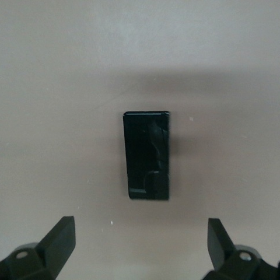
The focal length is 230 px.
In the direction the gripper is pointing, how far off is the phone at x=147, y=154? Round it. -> ~20 centimetres
